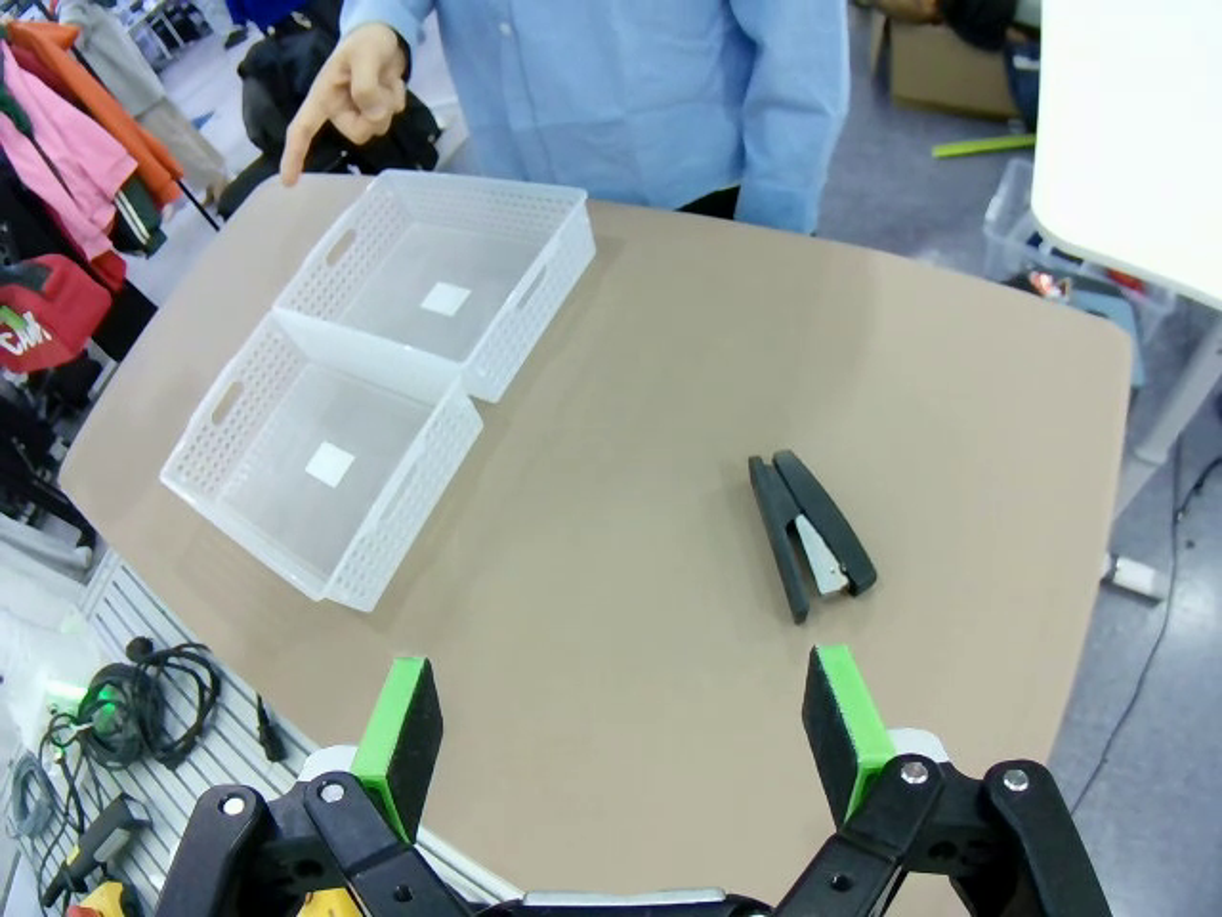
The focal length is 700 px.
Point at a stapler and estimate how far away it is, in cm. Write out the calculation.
Position in the image: (812, 535)
Opposite edges: (769, 541), (844, 516)
Size in the image = √((844 − 769)² + (541 − 516)²) = 79 px
Actual size ≈ 5.4 cm
Distance = focal length × actual size / size in the image = 700 × 5.4 / 79 = 47.8 cm
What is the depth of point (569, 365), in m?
0.610
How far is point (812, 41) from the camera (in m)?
0.512
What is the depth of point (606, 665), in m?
0.479
